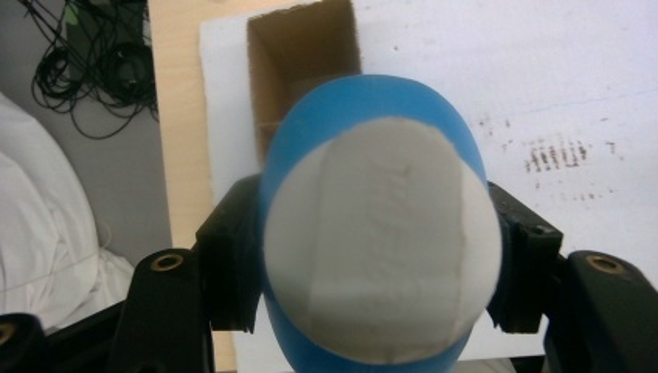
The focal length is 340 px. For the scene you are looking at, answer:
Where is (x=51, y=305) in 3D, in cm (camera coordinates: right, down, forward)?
(-96.1, 41.0, 115.8)

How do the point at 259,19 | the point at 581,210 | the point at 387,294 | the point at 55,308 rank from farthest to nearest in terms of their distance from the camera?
1. the point at 55,308
2. the point at 581,210
3. the point at 259,19
4. the point at 387,294

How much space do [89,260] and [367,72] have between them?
1.242 metres

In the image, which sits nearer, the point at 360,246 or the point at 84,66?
the point at 360,246

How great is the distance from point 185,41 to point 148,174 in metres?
0.866

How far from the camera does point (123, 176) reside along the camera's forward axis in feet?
4.102

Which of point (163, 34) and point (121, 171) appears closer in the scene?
point (163, 34)

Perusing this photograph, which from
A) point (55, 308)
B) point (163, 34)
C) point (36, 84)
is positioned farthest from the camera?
point (36, 84)

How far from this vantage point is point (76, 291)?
1.172m

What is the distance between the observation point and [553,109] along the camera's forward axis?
41.9 cm

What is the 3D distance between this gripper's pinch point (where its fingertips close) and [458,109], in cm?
37.4

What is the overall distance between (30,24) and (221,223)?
5.997ft

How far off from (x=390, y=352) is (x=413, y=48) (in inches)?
17.70

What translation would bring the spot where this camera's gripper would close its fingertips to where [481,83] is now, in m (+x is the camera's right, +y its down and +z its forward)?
(0.187, -0.141, 0.319)

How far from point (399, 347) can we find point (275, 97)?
13.64 inches

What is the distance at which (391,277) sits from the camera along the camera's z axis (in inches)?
2.52

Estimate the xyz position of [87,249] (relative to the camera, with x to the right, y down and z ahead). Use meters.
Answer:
(-0.870, 0.225, 1.203)

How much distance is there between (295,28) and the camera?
0.335 m

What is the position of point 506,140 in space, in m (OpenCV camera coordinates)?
(0.224, -0.059, 0.425)

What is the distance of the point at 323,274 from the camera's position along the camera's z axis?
0.065 metres

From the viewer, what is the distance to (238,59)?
0.488 m

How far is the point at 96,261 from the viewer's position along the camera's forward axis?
1.205 m

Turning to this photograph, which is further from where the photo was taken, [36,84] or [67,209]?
[36,84]

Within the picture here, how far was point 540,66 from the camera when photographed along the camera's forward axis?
0.423m

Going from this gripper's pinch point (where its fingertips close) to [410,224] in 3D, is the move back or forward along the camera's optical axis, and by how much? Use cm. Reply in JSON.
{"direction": "back", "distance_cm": 4.9}

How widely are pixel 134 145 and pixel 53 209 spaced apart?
366 mm

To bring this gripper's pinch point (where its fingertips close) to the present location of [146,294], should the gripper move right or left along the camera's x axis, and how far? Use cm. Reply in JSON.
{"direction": "left", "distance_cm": 4.4}
